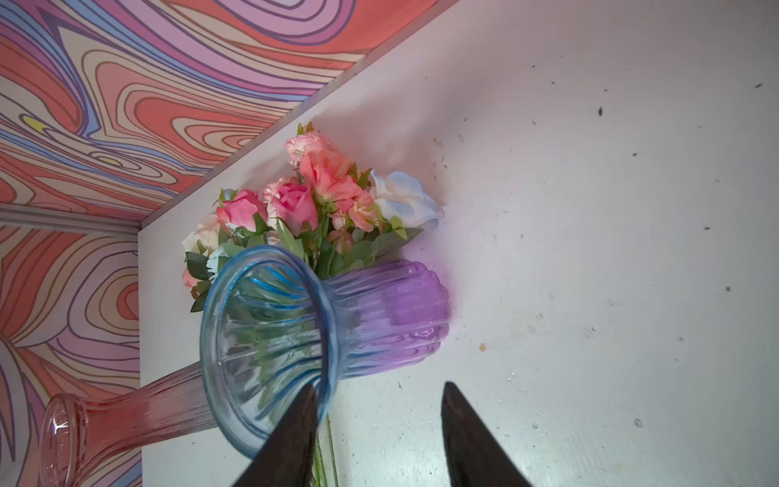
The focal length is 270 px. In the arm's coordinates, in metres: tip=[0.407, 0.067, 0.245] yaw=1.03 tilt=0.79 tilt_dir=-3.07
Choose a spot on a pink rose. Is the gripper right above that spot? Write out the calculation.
Pink rose: at (293, 203)
Spot straight below the gripper: (478, 321)
Gap right in the image ≈ -0.165 m
Gap up in the image ≈ 0.120 m
Image right, in the arm's axes = (cos(yaw), sin(yaw)) = (cos(1.03), sin(1.03)) = (0.515, 0.857)
Image up, in the arm's axes = (-sin(yaw), cos(yaw)) = (-0.857, 0.515)
Move = gap right × image right + gap up × image up = -0.165 × (0.515, 0.857) + 0.120 × (-0.857, 0.515) = (-0.188, -0.080) m
New position = tip + move = (0.407, 0.067) + (-0.188, -0.080) = (0.219, -0.013) m
Length of the move = √((-0.188)² + (-0.080)²) = 0.204 m
Lined up (within 0.02 m)? 0.204 ≥ 0.02, so no
